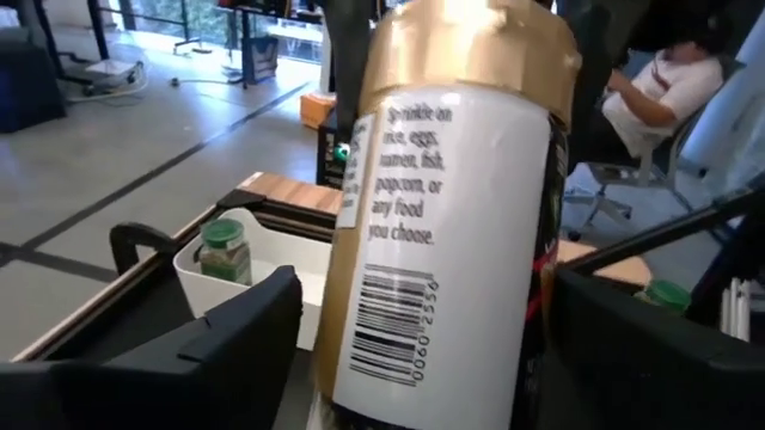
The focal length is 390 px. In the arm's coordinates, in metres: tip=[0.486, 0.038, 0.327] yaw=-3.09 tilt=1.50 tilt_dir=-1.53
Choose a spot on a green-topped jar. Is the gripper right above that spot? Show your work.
Green-topped jar: at (225, 249)
Going straight down, the gripper lands at: (422, 286)
Error right in the picture ≈ -0.163 m
Error up in the picture ≈ 0.274 m
Picture right, in the arm's axes = (cos(yaw), sin(yaw)) = (cos(-3.09), sin(-3.09)) = (-0.999, -0.052)
Picture up, in the arm's axes = (-sin(yaw), cos(yaw)) = (0.052, -0.999)
Move = error right × picture right + error up × picture up = -0.163 × (-0.999, -0.052) + 0.274 × (0.052, -0.999) = (0.177, -0.265) m
Goal = tip + move = (0.486, 0.038) + (0.177, -0.265) = (0.663, -0.227) m
Length of the move = √(0.177² + (-0.265)²) = 0.319 m
Lined up (within 0.02 m)? 0.319 ≥ 0.02, so no
